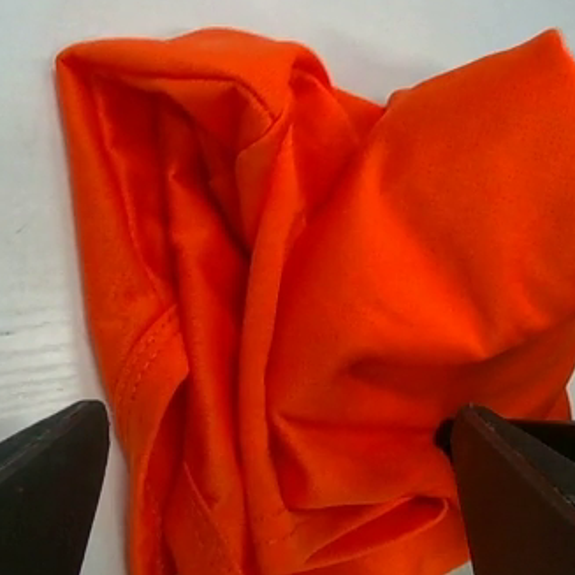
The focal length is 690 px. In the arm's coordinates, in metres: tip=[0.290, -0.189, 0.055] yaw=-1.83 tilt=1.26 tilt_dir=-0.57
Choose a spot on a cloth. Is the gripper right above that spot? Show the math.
Cloth: pixel (322, 268)
Where the gripper would land: (208, 428)
Offset right in the picture ≈ 0.015 m
Offset up in the picture ≈ 0.038 m
Picture right, in the arm's axes = (cos(yaw), sin(yaw)) = (cos(-1.83), sin(-1.83)) = (-0.256, -0.967)
Picture up, in the arm's axes = (-sin(yaw), cos(yaw)) = (0.967, -0.256)
Move = offset right * picture right + offset up * picture up = 0.015 * (-0.256, -0.967) + 0.038 * (0.967, -0.256) = (0.033, -0.024) m
New position = tip + move = (0.290, -0.189) + (0.033, -0.024) = (0.323, -0.213) m
Length of the move = sqrt(0.033^2 + (-0.024)^2) = 0.041 m
Lined up (within 0.02 m)? 0.041 >= 0.02, so no
